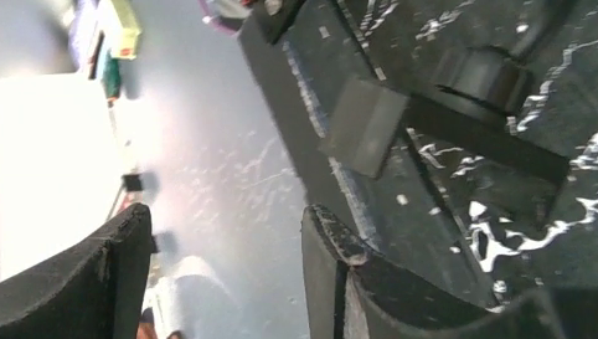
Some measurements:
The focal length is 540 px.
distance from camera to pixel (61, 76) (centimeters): 101
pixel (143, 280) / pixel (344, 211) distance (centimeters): 30
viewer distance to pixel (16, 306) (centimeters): 7
